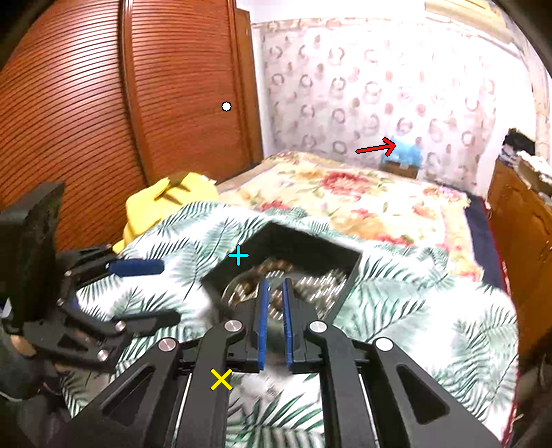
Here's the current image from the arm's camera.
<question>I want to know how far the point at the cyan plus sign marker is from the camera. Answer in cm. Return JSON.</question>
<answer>{"answer_cm": 24.6}</answer>
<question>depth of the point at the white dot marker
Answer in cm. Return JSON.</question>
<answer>{"answer_cm": 107.1}</answer>
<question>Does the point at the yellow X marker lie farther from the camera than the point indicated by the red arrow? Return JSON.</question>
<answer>{"answer": false}</answer>
